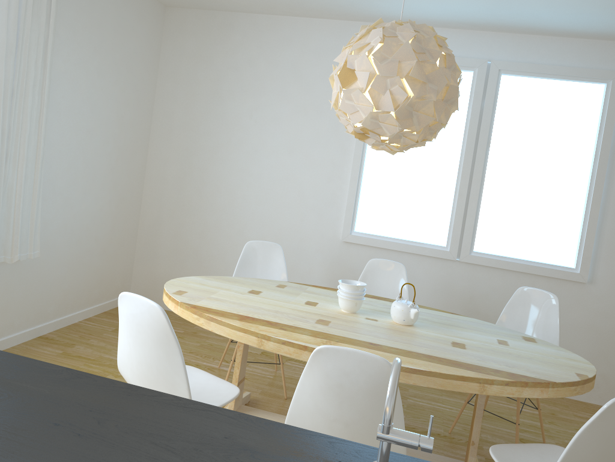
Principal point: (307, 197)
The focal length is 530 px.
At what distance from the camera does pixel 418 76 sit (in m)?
2.31

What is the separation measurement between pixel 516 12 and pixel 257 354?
3.08 m

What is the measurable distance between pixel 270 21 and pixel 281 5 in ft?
1.07

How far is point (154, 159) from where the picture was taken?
4.83 meters

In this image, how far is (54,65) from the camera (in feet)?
11.6

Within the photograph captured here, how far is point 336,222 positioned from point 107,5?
8.01ft

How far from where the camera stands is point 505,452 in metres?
2.06

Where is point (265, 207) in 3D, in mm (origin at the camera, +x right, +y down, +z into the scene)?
(-366, 90, 4590)

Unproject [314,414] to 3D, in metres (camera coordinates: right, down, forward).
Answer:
(0.02, 0.73, 1.79)

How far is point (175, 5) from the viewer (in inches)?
184

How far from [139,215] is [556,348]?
3.59 metres

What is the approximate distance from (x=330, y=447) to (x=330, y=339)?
135 cm

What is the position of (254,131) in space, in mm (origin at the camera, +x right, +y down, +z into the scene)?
(-460, -570, 4598)

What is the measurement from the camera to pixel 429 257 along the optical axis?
428cm

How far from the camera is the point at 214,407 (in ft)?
3.48

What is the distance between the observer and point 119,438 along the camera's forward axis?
2.96ft

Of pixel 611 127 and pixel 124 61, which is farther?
pixel 124 61

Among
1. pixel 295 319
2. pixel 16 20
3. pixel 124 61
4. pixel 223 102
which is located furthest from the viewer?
pixel 223 102

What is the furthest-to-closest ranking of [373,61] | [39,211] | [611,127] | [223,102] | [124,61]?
[223,102] → [124,61] → [611,127] → [39,211] → [373,61]

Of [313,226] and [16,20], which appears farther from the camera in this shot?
[313,226]

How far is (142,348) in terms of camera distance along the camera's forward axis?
1.98m

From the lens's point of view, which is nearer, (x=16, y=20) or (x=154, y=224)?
(x=16, y=20)

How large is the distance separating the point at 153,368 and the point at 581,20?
346cm
